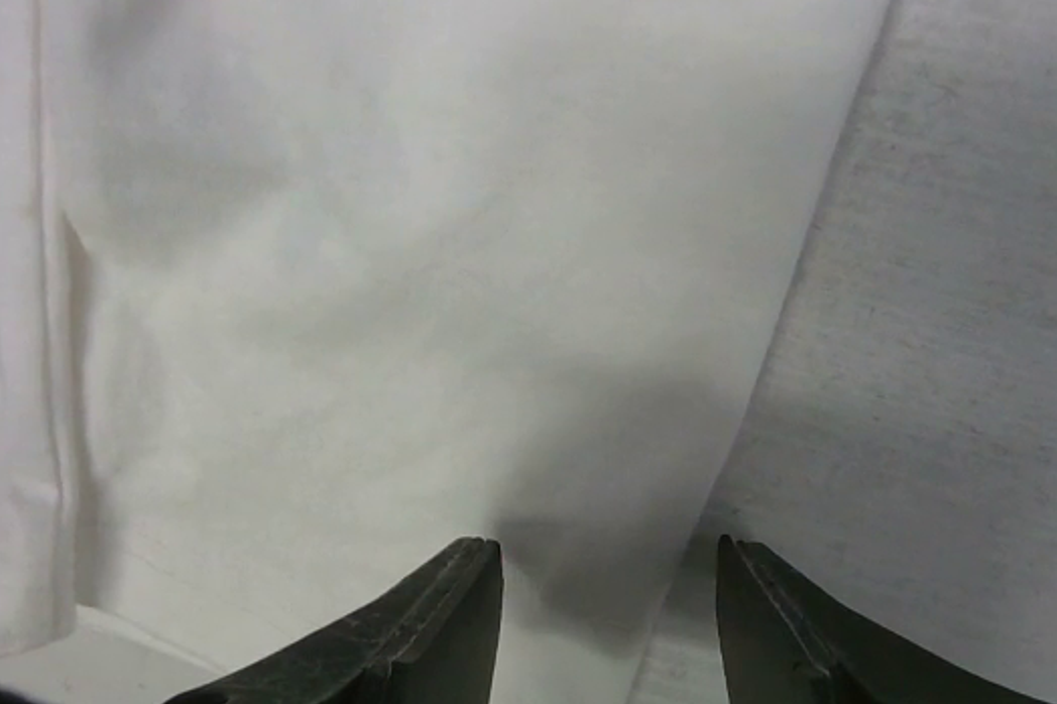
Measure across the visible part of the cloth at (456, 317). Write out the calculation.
Actual size ≈ 14.1 cm
Opposite edges: (29, 168), (741, 416)
Size in the image = √((741 − 29)² + (416 − 168)²) = 754 px
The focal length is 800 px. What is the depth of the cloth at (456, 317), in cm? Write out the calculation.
Distance = focal length × actual size ÷ size in the image = 800 × 14.1 ÷ 754 = 15.0 cm
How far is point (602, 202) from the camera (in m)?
0.128
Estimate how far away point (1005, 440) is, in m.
0.130
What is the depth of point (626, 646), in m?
0.164
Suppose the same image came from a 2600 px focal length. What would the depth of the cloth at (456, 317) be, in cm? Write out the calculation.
Distance = focal length × actual size ÷ size in the image = 2600 × 14.1 ÷ 754 = 48.6 cm
